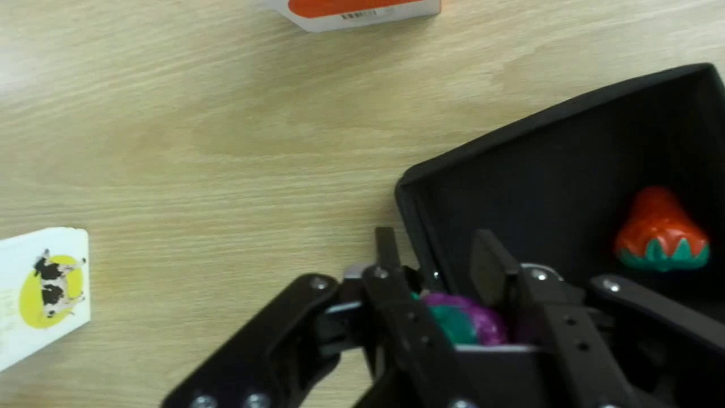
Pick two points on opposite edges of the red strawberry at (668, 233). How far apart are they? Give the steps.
Real span ≈ 4.2 cm
Opposite edges: (651, 270), (682, 207)
Span in the image = √((682 - 651)² + (270 - 207)²) = 70 px
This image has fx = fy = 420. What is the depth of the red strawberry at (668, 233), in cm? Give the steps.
Depth = focal length · real span / span in the image = 420 · 4.2 / 70 = 25.2 cm
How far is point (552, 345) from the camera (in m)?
0.09
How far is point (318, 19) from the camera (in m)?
0.26
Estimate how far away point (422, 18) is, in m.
0.28
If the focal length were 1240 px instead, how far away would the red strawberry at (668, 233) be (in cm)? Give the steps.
Depth = focal length · real span / span in the image = 1240 · 4.2 / 70 = 74.4 cm
